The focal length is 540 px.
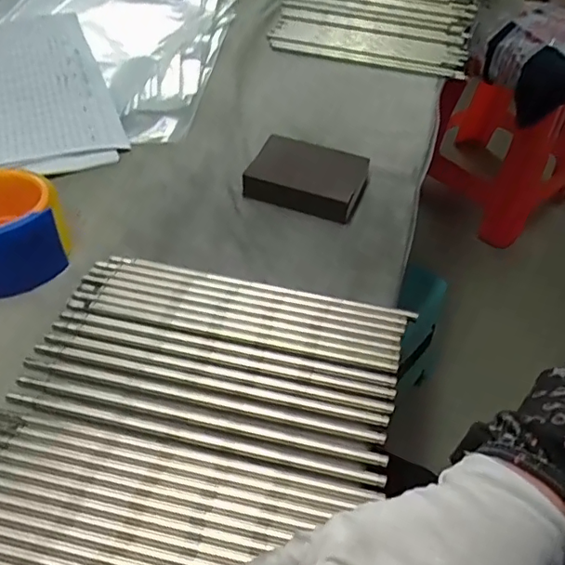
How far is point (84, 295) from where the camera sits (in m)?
0.40

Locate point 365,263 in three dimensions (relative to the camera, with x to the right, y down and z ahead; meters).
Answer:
(0.067, -0.015, 0.441)

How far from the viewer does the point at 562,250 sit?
1.60m

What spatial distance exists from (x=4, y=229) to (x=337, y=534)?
295 mm

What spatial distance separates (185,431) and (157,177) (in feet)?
0.88

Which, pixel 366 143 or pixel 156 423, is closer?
pixel 156 423

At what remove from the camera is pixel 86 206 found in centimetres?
47.0

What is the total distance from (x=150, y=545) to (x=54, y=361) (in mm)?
143

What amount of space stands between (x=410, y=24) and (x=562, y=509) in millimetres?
672

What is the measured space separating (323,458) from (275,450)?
0.096 ft

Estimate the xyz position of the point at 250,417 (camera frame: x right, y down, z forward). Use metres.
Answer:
(-0.020, 0.085, 0.340)

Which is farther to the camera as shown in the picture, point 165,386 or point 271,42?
point 271,42

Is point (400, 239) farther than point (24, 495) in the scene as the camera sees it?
Yes

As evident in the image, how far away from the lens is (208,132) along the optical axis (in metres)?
0.56

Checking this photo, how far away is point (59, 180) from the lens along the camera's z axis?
0.49m

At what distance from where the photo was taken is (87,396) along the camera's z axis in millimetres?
348

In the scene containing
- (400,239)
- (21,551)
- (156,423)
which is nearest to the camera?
(21,551)

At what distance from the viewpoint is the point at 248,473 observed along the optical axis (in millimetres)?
315

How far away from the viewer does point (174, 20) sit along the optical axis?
2.414ft

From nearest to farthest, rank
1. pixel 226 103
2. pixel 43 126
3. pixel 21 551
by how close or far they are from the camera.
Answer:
pixel 21 551
pixel 43 126
pixel 226 103

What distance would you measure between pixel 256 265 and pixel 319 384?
119 millimetres

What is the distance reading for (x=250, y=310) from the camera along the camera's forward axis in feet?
1.30

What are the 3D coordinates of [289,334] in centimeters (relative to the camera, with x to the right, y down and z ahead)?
(0.5, 3.6, 38.4)
